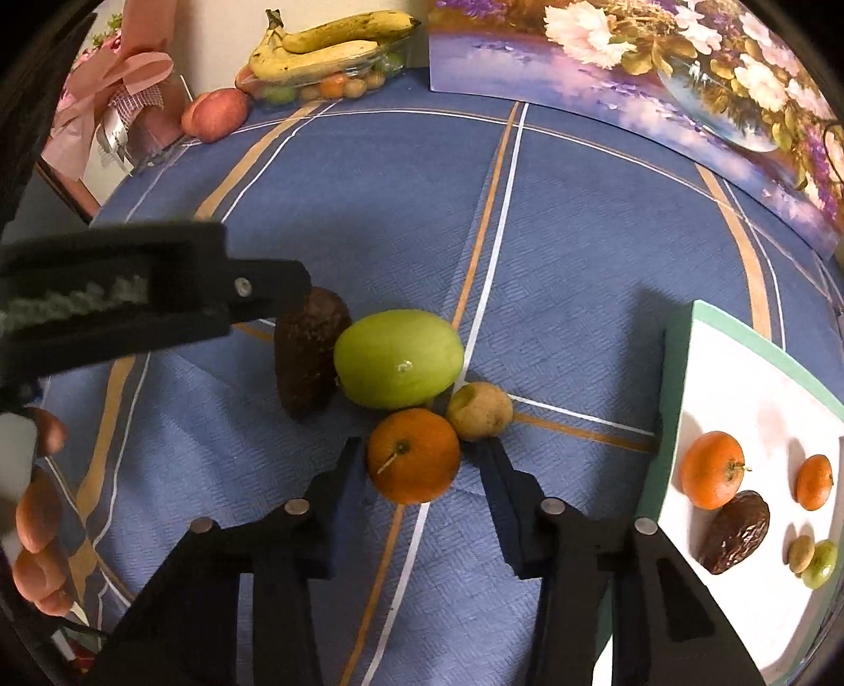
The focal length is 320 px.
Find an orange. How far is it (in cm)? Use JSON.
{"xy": [413, 455], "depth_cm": 10.7}
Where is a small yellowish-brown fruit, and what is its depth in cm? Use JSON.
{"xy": [480, 410], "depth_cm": 11.9}
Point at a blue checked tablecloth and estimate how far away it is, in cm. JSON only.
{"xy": [581, 238], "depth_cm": 16.1}
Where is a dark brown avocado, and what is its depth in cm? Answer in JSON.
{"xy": [312, 359], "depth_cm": 12.8}
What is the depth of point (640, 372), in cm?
13.4
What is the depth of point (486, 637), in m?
0.100
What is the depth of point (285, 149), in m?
0.227
